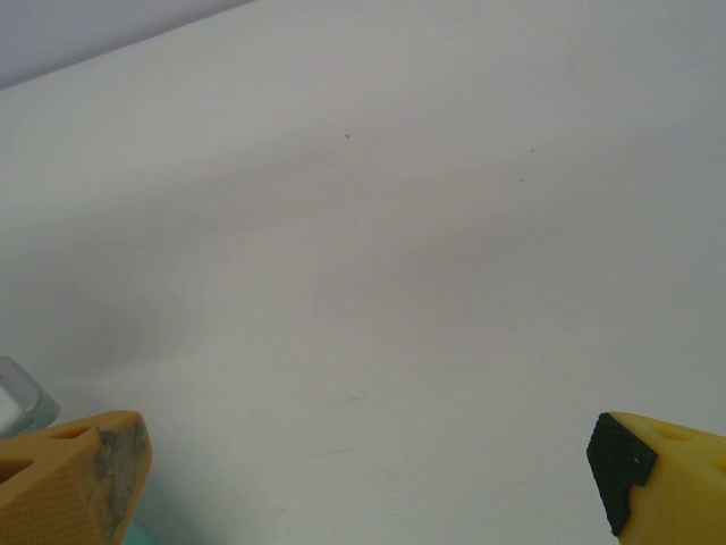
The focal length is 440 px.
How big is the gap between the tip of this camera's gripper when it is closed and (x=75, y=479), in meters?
0.054

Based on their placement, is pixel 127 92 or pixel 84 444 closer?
pixel 84 444

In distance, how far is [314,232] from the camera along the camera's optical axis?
368 millimetres

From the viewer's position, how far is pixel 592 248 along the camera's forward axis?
308 mm

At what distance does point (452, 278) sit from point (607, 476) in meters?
0.238

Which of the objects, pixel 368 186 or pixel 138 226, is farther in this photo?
pixel 138 226

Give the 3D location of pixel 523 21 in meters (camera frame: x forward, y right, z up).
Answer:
(0.404, 0.145, 0.231)

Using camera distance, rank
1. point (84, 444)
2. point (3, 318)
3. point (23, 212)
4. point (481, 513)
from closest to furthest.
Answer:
point (84, 444) → point (481, 513) → point (3, 318) → point (23, 212)

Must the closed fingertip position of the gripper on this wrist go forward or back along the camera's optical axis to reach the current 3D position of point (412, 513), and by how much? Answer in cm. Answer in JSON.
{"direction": "forward", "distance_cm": 17.7}

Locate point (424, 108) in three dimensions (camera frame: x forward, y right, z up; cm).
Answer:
(39.2, 5.2, 14.5)

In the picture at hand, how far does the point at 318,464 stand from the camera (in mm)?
295

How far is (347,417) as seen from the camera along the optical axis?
30.3cm

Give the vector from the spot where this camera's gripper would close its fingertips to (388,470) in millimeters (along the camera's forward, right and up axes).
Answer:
(189, 14, -92)

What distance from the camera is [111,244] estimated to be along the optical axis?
419 millimetres

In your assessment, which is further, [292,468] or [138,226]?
[138,226]

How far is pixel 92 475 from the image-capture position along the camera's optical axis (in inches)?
3.08

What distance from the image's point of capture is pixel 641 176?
31.9 centimetres

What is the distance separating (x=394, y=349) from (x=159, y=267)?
22.7 cm

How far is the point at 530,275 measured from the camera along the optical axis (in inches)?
12.24

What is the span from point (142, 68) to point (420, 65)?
1.096 ft

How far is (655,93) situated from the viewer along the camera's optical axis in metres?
0.343

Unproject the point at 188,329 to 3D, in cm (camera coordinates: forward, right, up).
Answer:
(36.1, -14.4, -4.7)

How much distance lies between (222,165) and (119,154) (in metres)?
0.133

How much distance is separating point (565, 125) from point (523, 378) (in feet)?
0.673

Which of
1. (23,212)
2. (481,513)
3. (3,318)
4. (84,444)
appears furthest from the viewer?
(23,212)

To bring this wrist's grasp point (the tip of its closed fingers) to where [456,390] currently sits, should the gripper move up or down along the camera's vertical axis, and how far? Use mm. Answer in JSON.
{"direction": "down", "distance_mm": 42}

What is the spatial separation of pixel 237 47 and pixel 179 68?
0.072 m
